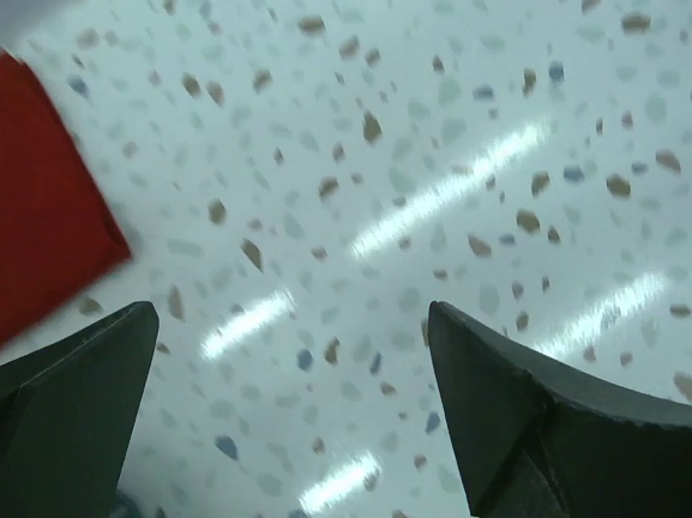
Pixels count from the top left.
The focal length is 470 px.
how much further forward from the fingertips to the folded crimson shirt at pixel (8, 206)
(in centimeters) ~19.8 centimeters
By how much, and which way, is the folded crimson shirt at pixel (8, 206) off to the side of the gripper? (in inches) left by 9.8 inches
